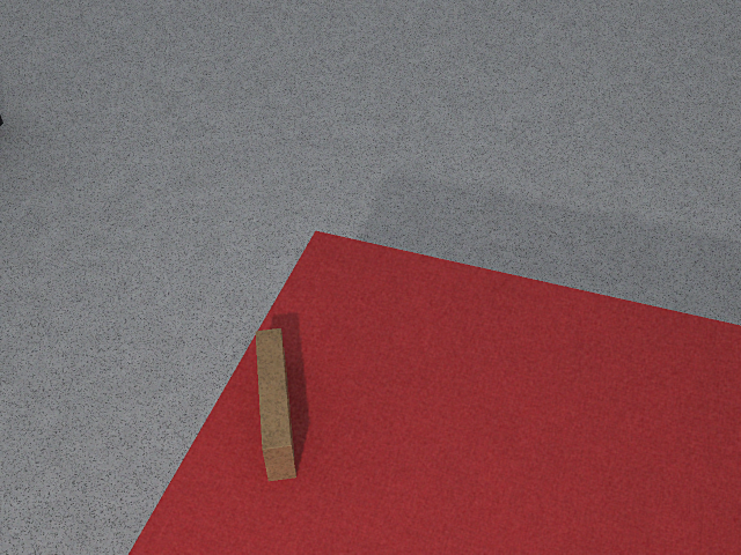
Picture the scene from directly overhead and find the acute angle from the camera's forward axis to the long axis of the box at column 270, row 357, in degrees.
approximately 7 deg

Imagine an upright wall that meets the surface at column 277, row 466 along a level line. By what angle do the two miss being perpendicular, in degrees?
approximately 90 deg

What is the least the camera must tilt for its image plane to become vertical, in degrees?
approximately 45 deg

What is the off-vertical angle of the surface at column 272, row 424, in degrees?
approximately 90 deg

